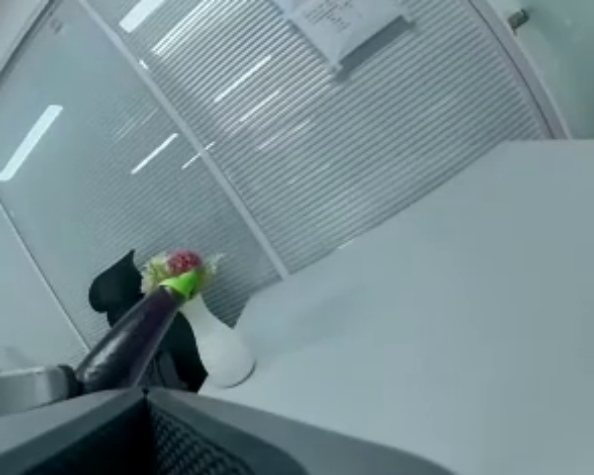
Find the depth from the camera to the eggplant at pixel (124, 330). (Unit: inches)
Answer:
7.1
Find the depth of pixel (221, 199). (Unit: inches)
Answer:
44.5
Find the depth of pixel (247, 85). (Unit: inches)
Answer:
41.1
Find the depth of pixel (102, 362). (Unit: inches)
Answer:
6.3
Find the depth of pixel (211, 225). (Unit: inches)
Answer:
45.3
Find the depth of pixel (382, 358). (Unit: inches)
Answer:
19.0
